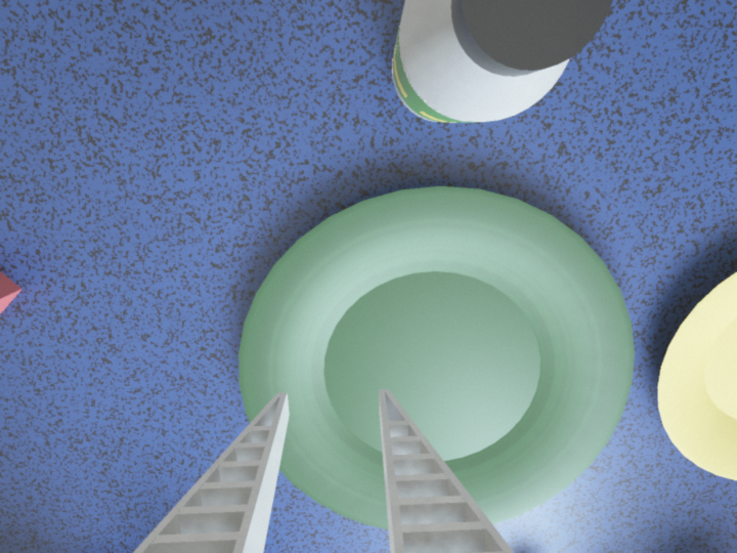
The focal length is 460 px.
Estimate the real-world distance between the spot at pixel <432, 221> and the plate at <448, 344>. Use cm. Just the number.
7.5
Checking: how far is the plate at <448, 344> from my camera right now in cm? Just the number.
26.1
So how far away from us is the bottle at <491, 46> in this picture in cm? Just the number.
9.2
Please report the distance between the lens and the spot at pixel <432, 221>. Use cm. Just the number.
23.0
Pick the nearer of the spot at pixel <492, 514> and the spot at pixel <254, 198>.
spot at pixel <254, 198>
